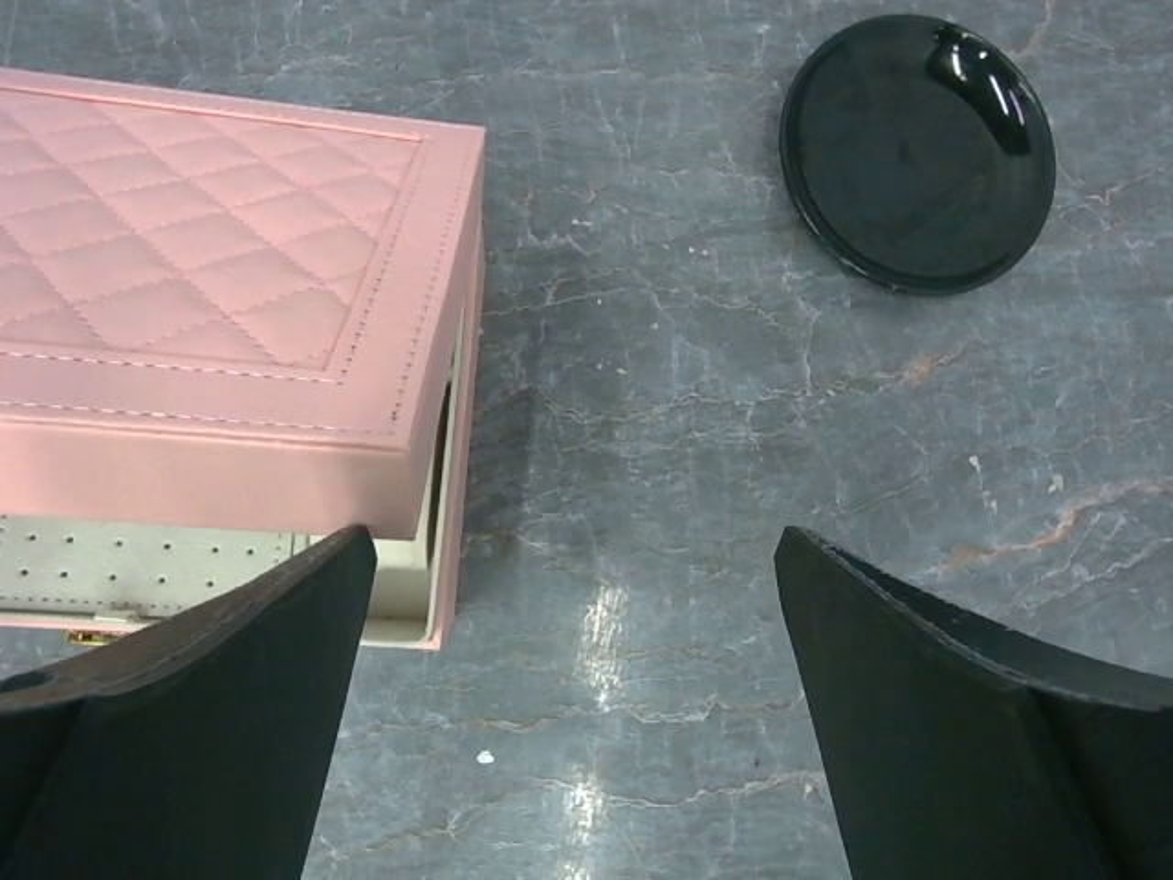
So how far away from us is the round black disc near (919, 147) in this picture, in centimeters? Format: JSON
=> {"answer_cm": 38.1}
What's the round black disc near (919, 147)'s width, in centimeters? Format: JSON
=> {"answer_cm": 14.9}
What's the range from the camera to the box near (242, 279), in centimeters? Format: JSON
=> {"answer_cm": 17.3}
